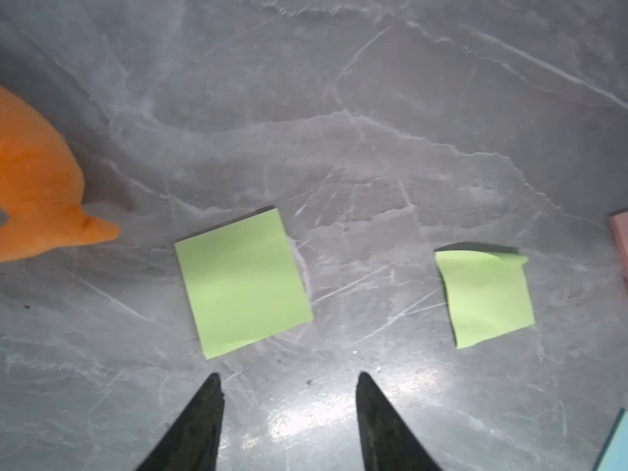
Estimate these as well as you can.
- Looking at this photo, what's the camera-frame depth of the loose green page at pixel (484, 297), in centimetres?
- Its depth is about 22.2 cm.
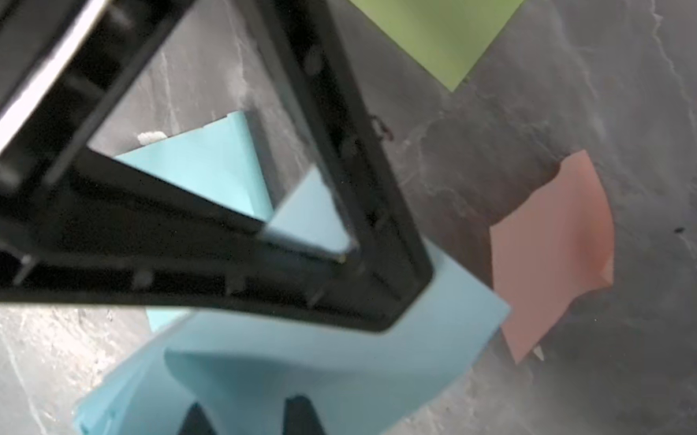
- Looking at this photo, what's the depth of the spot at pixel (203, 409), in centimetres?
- Its depth is about 9.1 cm.
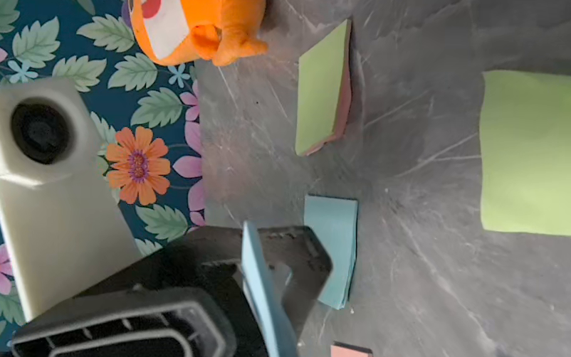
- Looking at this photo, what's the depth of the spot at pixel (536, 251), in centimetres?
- Its depth is about 21.5 cm.
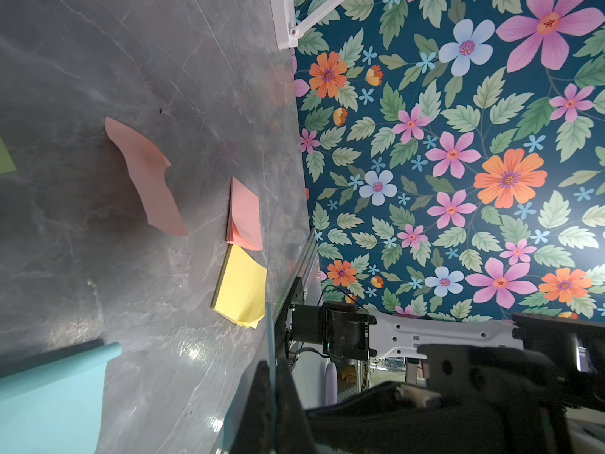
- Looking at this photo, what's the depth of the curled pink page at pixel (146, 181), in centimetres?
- Its depth is about 17.9 cm.
